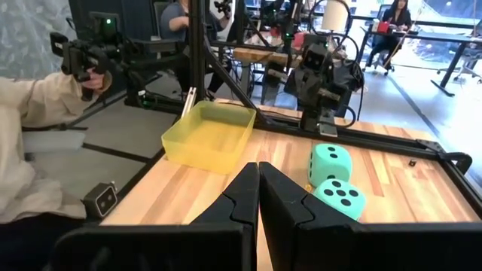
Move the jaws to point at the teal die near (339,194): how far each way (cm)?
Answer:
right by 16.5; down by 19.5
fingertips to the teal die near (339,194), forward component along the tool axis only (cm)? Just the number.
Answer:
27.1
